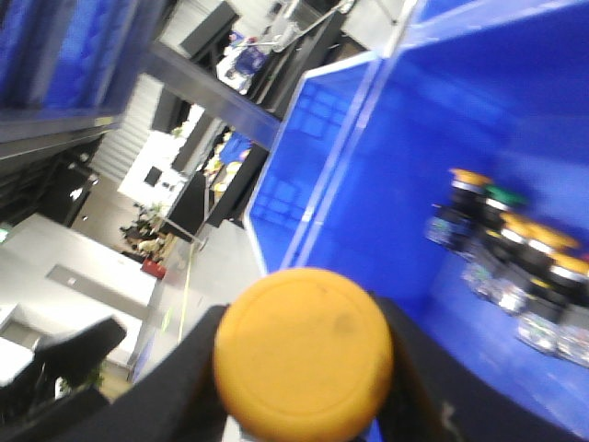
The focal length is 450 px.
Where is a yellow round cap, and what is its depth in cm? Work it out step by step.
Pixel: (304, 358)
Edges: (213, 354), (392, 354)
Size in the image = 392 - 213 = 179 px
Physical size ≈ 3.6 cm
Depth = focal length * physical size / size in the image = 450 * 3.6 / 179 = 9.1 cm
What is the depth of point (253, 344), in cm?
9.0
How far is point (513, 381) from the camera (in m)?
0.382
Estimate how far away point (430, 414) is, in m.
0.070
